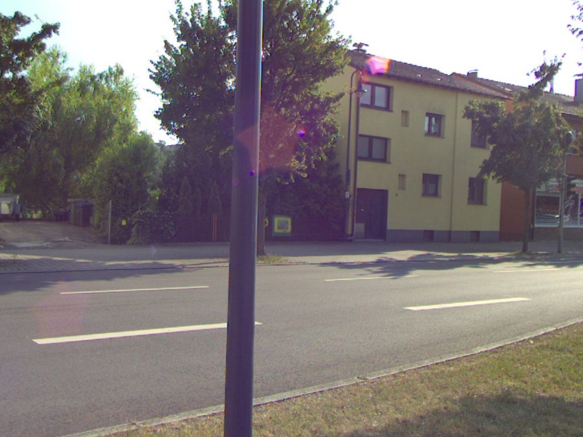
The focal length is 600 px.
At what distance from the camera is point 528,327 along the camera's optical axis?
25.3ft

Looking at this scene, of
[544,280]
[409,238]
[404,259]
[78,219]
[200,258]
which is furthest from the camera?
[409,238]

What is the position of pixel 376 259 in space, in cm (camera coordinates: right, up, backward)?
(245, -117, -1837)

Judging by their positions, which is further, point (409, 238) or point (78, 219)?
point (409, 238)

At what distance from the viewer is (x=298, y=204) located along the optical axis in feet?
83.1

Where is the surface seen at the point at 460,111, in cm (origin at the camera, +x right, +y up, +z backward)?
(689, 431, -2635)

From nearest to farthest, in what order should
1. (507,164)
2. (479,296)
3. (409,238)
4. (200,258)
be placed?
1. (479,296)
2. (200,258)
3. (507,164)
4. (409,238)

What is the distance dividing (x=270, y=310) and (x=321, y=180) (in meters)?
17.1

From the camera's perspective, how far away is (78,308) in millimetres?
8048

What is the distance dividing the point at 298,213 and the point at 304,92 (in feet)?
24.2

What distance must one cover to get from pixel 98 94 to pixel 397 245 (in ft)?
52.1

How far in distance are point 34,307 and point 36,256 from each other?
7.08 m

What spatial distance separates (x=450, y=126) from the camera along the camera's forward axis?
30.3 metres

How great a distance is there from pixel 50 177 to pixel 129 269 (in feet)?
54.6

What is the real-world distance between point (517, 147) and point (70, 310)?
21.4m

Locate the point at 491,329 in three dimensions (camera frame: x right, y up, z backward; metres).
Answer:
(2.47, -1.34, -8.07)

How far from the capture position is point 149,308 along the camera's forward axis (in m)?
8.31

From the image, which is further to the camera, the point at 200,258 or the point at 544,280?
the point at 200,258

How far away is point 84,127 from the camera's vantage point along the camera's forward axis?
2624 centimetres

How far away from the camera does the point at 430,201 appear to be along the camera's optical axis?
97.5 ft

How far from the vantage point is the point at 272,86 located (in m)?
17.2

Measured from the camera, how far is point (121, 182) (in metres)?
22.5

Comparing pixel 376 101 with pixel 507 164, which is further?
pixel 376 101
